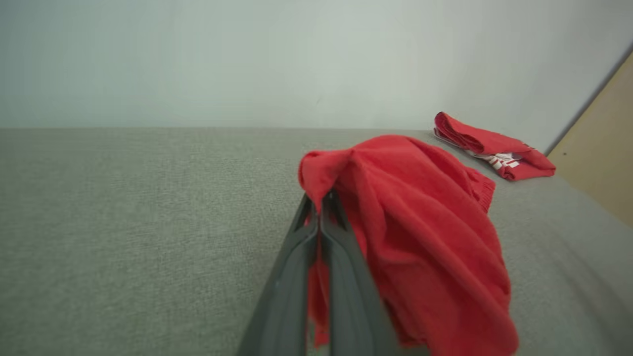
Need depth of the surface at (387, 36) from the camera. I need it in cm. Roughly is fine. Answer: Roughly 50 centimeters
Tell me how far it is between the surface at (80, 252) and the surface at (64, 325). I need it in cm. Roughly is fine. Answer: Roughly 4 centimeters
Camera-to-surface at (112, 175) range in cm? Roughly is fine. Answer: Roughly 19 centimeters
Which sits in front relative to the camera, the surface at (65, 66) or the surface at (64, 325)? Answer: The surface at (64, 325)
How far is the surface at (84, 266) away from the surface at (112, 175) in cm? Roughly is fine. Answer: Roughly 8 centimeters
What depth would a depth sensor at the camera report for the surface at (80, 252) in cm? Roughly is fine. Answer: Roughly 14 centimeters
